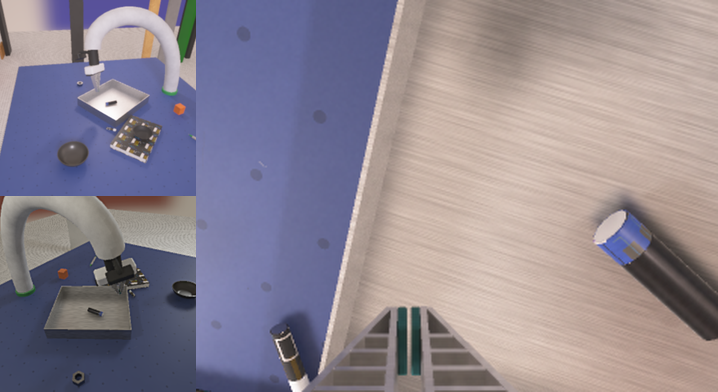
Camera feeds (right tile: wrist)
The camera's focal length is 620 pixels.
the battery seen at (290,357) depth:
33 centimeters
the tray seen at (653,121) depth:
25 centimeters
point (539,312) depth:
29 centimeters
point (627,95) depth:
24 centimeters
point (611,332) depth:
29 centimeters
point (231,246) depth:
31 centimeters
